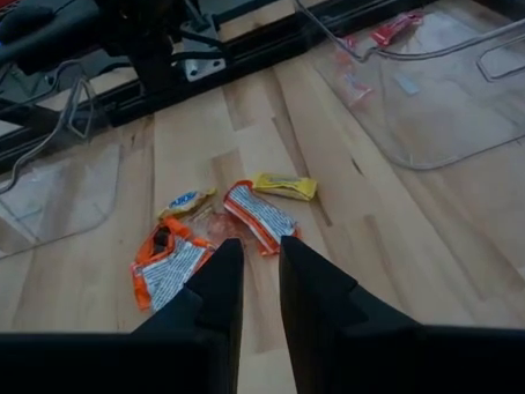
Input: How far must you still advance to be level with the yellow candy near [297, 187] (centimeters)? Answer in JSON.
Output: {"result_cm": 18.7}
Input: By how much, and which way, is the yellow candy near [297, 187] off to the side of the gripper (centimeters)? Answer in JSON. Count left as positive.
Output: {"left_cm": -5.6}
